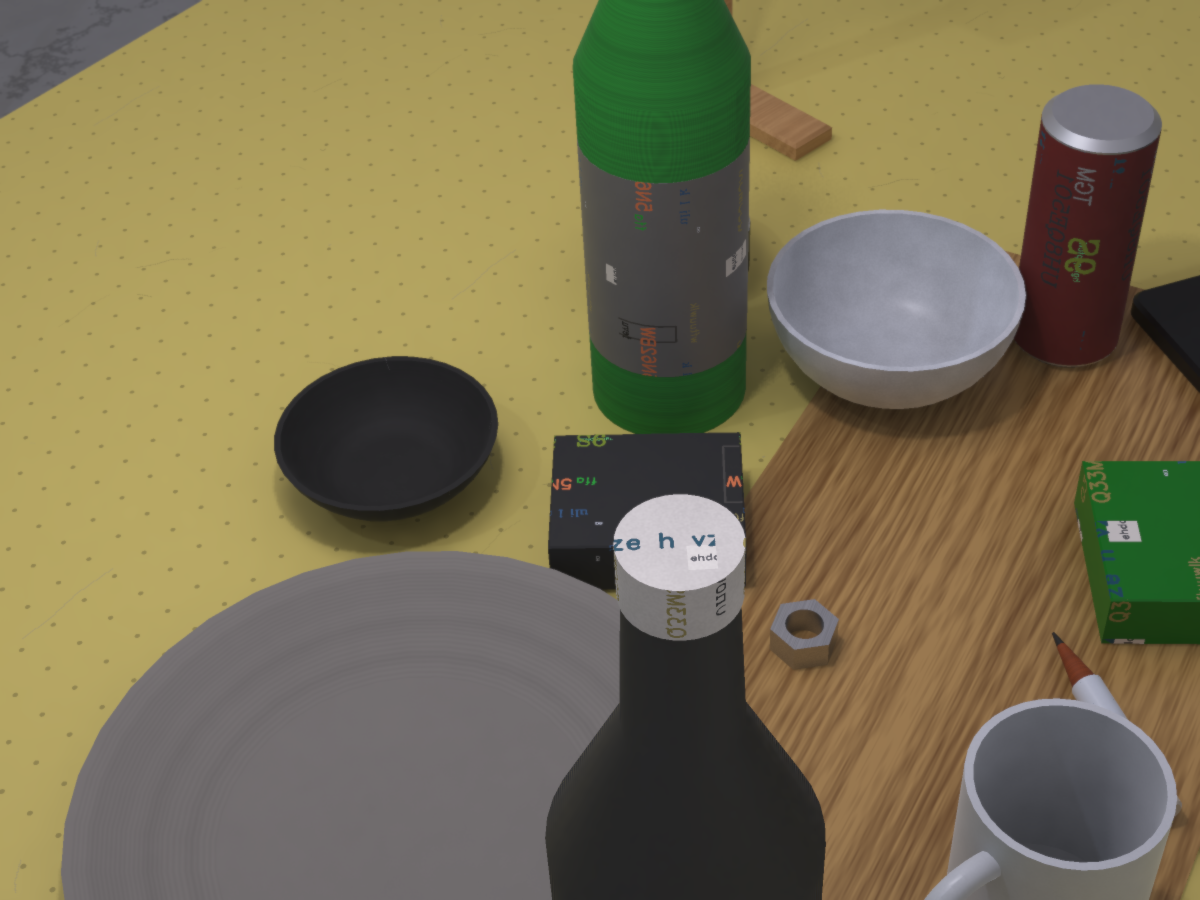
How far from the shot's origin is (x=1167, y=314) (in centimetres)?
90.4

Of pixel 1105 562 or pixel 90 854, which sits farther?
pixel 1105 562

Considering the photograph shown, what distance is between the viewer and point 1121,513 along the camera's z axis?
78.5cm

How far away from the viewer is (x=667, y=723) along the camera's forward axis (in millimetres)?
435

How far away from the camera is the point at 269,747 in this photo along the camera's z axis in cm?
74.5

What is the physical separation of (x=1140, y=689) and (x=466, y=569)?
0.945ft

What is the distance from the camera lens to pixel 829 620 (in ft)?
2.521

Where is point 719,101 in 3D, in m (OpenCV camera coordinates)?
(0.049, -0.144, 0.751)

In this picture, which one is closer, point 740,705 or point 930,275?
point 740,705

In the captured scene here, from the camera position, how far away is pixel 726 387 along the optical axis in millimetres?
867

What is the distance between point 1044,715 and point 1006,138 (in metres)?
0.490

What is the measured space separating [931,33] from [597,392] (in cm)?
39.1

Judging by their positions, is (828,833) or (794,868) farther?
(828,833)

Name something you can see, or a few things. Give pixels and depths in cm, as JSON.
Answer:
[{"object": "can", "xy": [1085, 221], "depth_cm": 83.0}]

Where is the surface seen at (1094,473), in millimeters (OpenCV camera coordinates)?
(219, 10, 803)

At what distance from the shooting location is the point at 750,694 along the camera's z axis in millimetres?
759

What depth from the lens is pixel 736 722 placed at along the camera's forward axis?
1.460 feet

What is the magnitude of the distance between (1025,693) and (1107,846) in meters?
0.093
